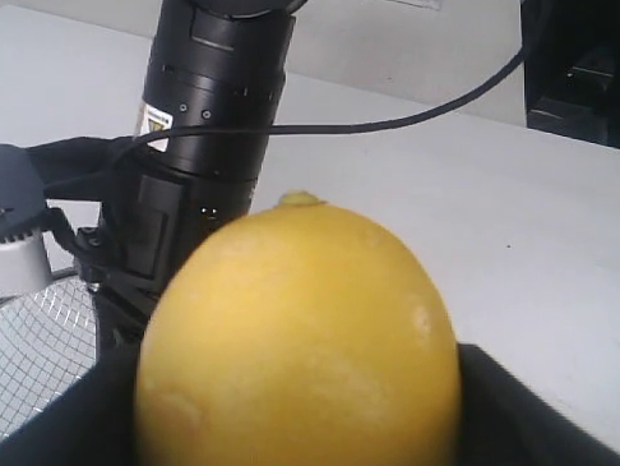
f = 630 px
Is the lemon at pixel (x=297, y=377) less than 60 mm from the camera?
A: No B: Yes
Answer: A
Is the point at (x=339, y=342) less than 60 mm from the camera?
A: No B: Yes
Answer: A
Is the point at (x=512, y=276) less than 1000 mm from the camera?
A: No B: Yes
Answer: B
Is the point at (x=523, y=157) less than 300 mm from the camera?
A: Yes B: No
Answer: B
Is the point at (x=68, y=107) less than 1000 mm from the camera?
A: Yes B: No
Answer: A
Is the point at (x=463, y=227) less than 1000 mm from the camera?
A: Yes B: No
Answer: A
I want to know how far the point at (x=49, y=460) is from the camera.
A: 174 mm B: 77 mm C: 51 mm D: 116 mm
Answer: B
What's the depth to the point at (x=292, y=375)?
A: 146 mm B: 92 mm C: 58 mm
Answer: B
